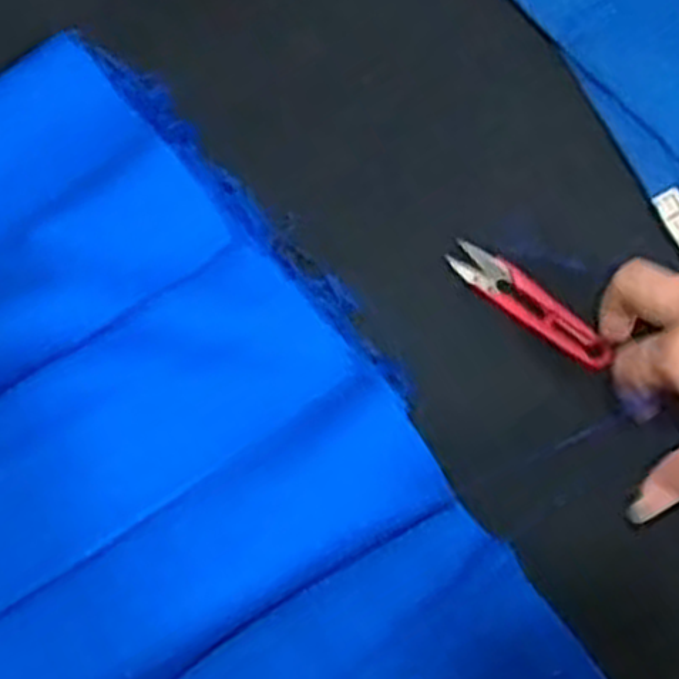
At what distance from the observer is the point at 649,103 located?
0.68 meters

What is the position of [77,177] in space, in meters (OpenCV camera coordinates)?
(-0.147, -0.091, 0.620)

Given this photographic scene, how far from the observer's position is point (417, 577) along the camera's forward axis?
593 millimetres

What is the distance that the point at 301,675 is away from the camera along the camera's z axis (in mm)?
601

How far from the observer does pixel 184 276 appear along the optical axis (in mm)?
609

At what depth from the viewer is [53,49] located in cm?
62.8

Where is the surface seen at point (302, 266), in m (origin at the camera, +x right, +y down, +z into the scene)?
(-0.021, -0.040, 0.624)

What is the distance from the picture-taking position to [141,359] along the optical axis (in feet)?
2.03

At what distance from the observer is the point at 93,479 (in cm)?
62.5

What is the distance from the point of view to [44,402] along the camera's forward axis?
0.62 meters

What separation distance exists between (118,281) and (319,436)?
139 millimetres

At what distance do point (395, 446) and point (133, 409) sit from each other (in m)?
0.14

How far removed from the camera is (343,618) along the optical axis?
600 mm

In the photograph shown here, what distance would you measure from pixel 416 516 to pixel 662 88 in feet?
0.97

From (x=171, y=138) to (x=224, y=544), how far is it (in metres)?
0.23

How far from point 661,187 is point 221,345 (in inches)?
10.70

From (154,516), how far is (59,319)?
4.75 inches

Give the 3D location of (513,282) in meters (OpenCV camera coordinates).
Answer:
(0.096, -0.032, 0.643)
